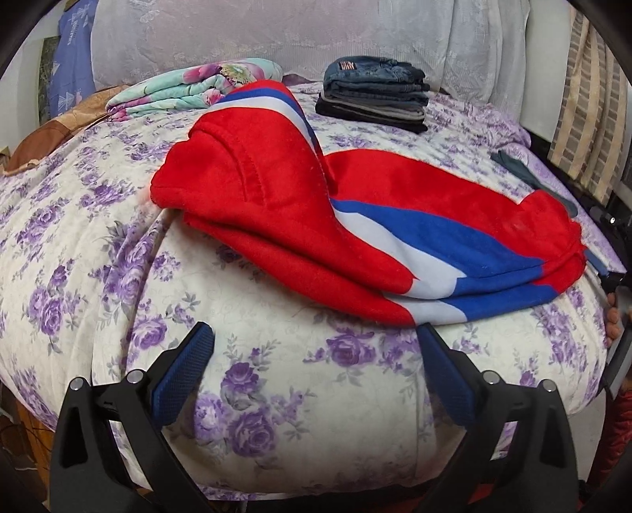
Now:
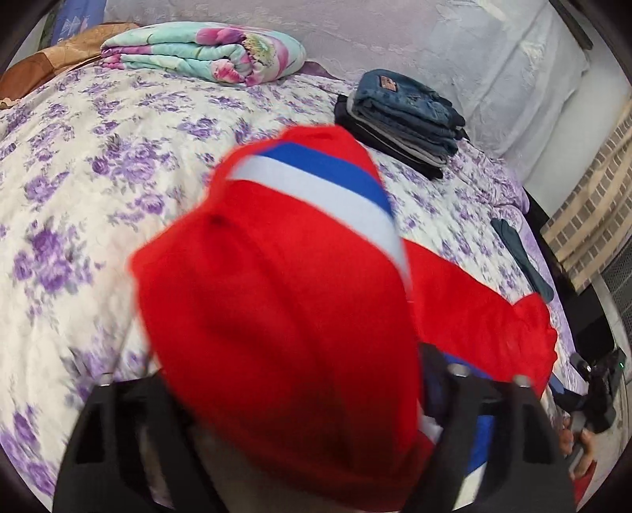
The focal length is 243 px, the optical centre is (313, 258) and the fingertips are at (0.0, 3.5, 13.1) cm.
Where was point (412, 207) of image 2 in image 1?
[388, 145]
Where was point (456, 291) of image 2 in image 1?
[428, 178]
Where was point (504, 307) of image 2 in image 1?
[503, 200]
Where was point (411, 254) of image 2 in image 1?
[370, 155]
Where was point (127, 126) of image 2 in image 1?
[150, 139]
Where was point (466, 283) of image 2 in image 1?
[444, 177]
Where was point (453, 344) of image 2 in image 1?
[433, 211]
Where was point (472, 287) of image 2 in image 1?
[453, 180]
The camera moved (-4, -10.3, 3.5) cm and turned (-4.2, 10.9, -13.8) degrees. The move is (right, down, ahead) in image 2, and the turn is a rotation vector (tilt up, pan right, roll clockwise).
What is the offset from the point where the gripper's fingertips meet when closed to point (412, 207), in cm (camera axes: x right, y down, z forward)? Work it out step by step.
Match in image 1: (388, 145)
Lens distortion: too large to triangulate
Estimated depth ≈ 29.5 cm
Right of the camera ≈ 13.0 cm
Down from the camera ≈ -6.7 cm
From the fingertips = (right, down, depth) - fingertips = (13.0, -6.7, 29.5) - (0.0, 3.5, 13.1) = (13.0, -10.2, 16.4) cm
Between the fingers? no
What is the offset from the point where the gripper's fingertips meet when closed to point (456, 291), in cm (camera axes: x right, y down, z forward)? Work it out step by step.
Match in image 1: (428, 178)
Lens distortion: too large to triangulate
Estimated depth ≈ 19.8 cm
Right of the camera ≈ 13.4 cm
Down from the camera ≈ 3.0 cm
From the fingertips = (right, down, depth) - fingertips = (13.4, 3.0, 19.8) - (0.0, 3.5, 13.1) = (13.4, -0.5, 6.7) cm
Between the fingers? no
